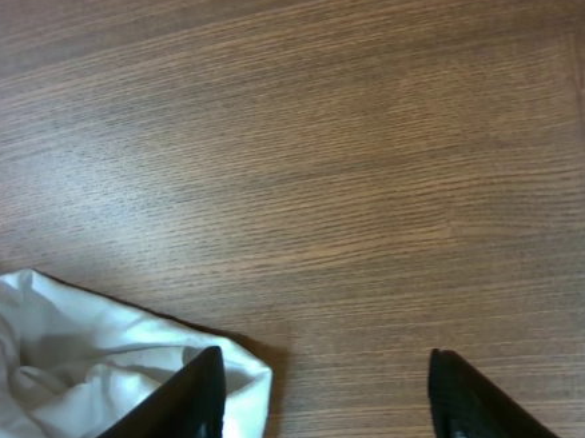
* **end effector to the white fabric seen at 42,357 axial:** 0.138 meters
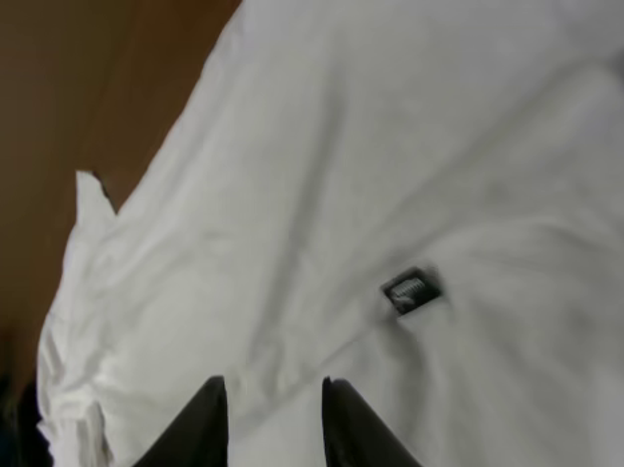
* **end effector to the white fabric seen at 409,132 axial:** 0.088 meters
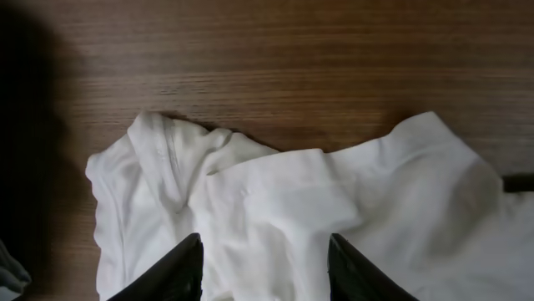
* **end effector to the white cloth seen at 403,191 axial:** 0.077 meters
